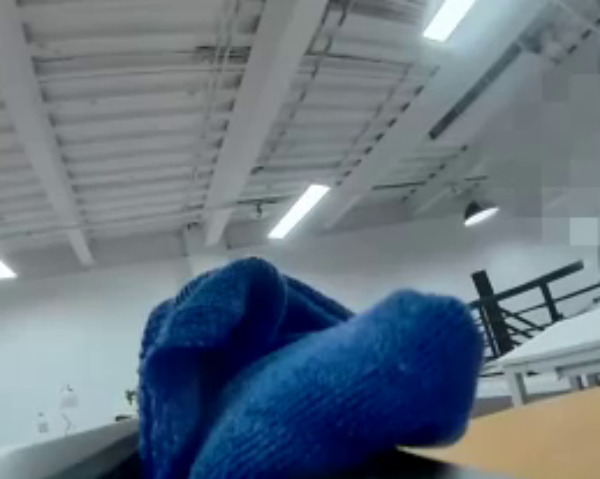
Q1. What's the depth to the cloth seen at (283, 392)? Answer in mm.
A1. Approximately 74 millimetres.

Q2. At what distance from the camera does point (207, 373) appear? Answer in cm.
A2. It's roughly 8.0 centimetres from the lens.

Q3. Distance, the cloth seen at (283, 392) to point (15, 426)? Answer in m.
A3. It's about 4.167 metres.

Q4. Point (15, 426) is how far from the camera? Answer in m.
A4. Approximately 2.520 metres.

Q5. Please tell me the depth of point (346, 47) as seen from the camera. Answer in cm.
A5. The camera is 243.9 centimetres from point (346, 47).

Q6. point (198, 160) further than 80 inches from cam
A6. Yes.

